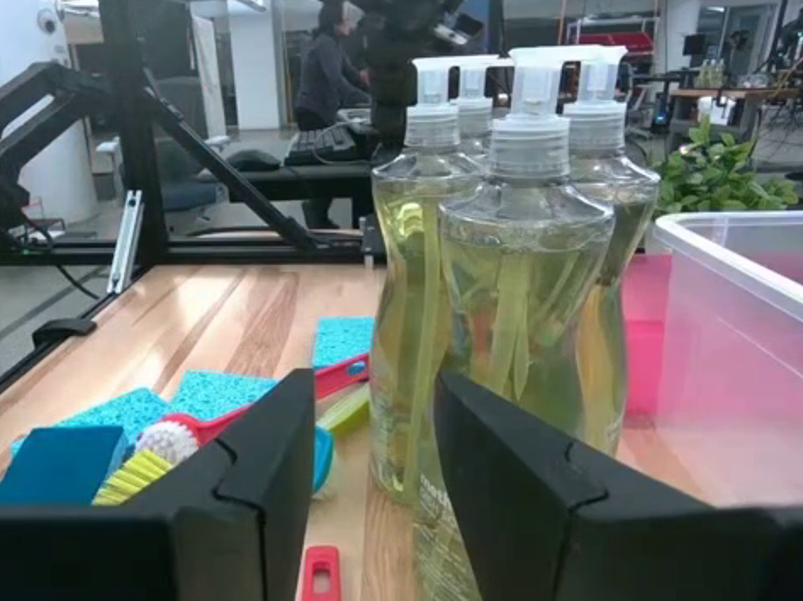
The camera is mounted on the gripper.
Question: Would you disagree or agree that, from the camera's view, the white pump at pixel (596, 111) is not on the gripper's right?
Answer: disagree

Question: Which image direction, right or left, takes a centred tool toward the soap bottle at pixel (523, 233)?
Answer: right

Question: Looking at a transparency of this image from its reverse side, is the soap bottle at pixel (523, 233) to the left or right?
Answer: left

